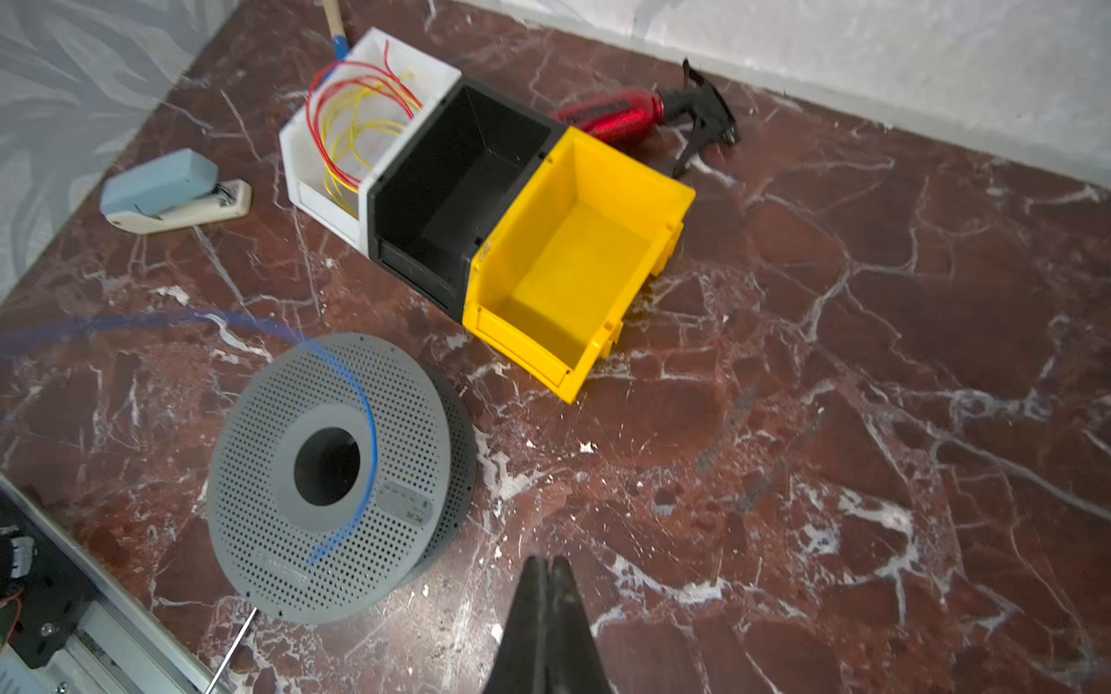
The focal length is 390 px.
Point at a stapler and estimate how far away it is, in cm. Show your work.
Pixel: (164, 196)
Opposite edges: (168, 154), (180, 227)
Span in pixels = √((180 − 168)² + (227 − 154)²) = 74 px
True span ≈ 8.2 cm
Distance = focal length × true span / span in pixels = 390 × 8.2 / 74 = 43.2 cm
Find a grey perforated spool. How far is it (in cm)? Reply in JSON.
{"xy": [298, 401], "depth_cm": 31.5}
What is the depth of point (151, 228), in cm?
46.5
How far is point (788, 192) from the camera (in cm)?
37.5
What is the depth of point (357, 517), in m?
0.285
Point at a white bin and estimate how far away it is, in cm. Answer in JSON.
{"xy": [426, 76], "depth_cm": 38.8}
